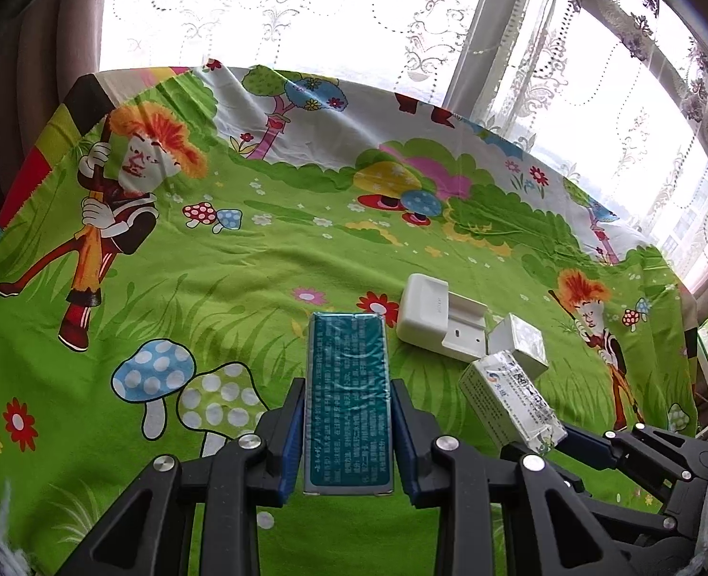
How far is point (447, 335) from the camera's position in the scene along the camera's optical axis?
226 millimetres

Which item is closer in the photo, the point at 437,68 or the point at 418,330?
the point at 418,330

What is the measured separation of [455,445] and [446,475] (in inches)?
0.40

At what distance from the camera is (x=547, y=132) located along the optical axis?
40.7 centimetres

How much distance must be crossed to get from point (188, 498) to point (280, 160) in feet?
1.198

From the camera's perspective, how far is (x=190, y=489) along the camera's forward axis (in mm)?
57

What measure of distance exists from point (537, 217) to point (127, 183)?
1.788 ft

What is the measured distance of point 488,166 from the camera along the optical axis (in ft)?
1.340

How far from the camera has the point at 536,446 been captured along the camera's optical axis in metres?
0.116

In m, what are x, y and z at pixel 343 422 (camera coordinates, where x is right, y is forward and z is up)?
(-0.004, 0.092, -0.045)

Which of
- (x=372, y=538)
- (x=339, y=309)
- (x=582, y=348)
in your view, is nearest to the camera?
(x=372, y=538)

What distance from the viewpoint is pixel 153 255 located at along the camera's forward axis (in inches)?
8.11

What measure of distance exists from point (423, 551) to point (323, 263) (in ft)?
0.745

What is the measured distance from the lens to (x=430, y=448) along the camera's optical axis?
74 millimetres

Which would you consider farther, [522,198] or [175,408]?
[522,198]

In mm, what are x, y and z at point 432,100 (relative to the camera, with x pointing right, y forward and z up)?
(140, 431, 333)

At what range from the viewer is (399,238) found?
0.319 meters

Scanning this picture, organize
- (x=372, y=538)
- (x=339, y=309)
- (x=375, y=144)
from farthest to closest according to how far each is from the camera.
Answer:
1. (x=375, y=144)
2. (x=339, y=309)
3. (x=372, y=538)

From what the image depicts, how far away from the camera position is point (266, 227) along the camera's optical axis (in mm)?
275

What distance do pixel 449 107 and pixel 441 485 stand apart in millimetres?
550

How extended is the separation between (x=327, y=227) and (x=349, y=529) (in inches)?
10.48

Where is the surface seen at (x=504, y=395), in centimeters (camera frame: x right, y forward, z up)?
(8.5, 14.2, -5.8)

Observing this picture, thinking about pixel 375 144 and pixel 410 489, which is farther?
pixel 375 144
